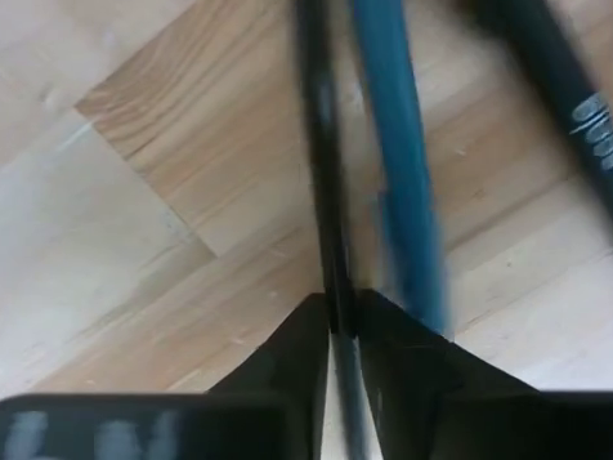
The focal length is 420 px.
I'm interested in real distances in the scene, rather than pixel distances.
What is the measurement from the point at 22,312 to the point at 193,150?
0.060 m

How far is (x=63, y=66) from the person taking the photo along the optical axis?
0.078 metres

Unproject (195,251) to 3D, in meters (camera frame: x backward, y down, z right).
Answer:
(-0.098, 0.005, -0.026)

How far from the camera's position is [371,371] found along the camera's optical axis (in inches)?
3.55

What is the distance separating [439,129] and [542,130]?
0.079ft

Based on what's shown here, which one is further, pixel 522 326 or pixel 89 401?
pixel 522 326

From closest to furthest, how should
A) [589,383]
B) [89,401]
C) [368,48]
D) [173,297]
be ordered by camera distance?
[89,401] < [368,48] < [173,297] < [589,383]

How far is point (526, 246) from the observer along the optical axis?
0.107m

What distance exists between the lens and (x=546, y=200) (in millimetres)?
101

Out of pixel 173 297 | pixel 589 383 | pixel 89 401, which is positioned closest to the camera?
pixel 89 401

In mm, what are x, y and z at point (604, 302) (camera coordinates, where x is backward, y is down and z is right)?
(-118, 20, 84)

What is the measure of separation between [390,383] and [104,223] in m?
0.069

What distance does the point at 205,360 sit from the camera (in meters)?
0.112

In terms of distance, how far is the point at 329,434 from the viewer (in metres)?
0.126

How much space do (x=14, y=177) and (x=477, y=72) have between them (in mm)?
99

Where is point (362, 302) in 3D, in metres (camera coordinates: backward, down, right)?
(-0.098, 0.017, 0.013)

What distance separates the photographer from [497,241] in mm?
105

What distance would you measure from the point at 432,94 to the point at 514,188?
0.104ft

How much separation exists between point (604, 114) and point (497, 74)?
2.7cm

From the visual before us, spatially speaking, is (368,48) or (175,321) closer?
(368,48)

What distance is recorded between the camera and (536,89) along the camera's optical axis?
0.293 ft

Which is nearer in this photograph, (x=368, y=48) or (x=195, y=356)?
(x=368, y=48)

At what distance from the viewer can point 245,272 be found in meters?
0.101
